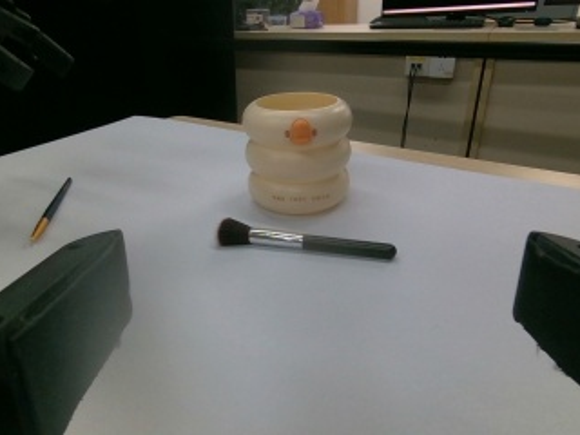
- How far does the camera sit from the spot at 281,198?
- Depth: 36.7 cm.
- Give me the depth of the spot at 231,91.
- Somewhere near 149.2 cm.
- what is distance of the spot at 468,75 to the camera
- Close to 139.4 cm.
